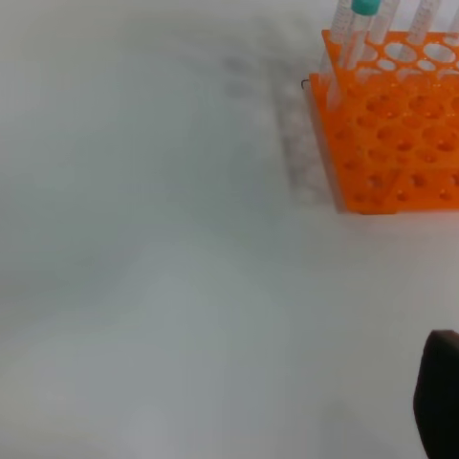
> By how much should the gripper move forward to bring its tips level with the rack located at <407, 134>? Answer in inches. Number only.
14.3
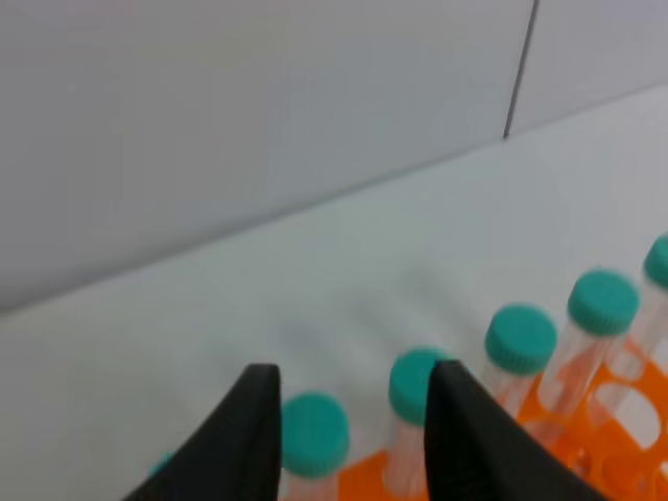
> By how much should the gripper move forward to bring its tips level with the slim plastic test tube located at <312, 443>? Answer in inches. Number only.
1.7
